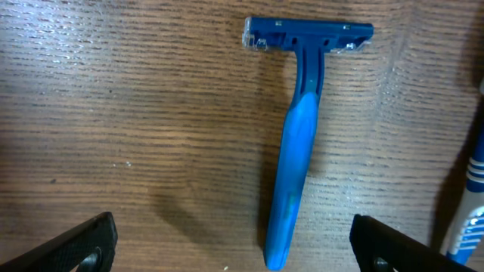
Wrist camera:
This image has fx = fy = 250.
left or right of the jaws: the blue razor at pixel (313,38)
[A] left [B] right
B
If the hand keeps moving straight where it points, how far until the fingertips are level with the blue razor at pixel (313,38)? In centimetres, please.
1.2 centimetres.
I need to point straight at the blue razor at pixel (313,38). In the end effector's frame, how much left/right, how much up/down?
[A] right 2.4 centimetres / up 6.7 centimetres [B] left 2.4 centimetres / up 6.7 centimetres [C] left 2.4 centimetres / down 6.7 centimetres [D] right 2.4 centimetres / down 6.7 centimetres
A
